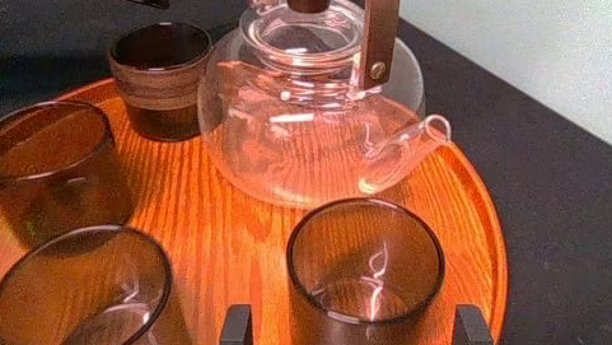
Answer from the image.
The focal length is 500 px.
Can you tell whether the spout is broader than 0.9cm? Return a boolean.

True

Measure the straight-line distance from the dark cup at column 153, row 50 to the round orange-brown tray at column 224, row 238. Measure in centimeters. Number only.

16.2

